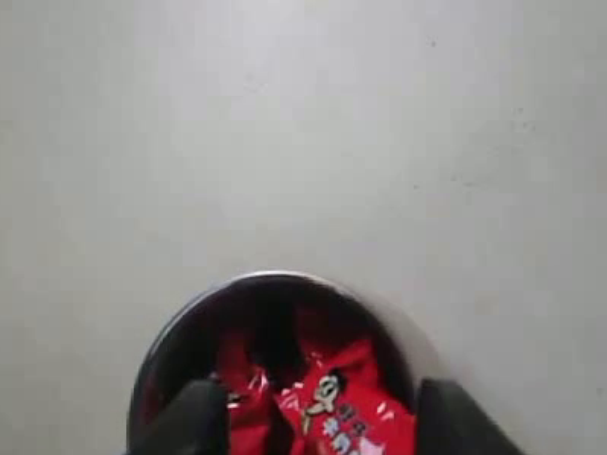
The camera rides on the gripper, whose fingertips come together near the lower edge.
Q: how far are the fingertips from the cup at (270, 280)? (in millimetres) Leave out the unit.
58

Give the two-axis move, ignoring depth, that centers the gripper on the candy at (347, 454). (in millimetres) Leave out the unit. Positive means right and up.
(6, -32)

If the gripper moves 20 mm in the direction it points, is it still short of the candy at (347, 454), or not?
Yes

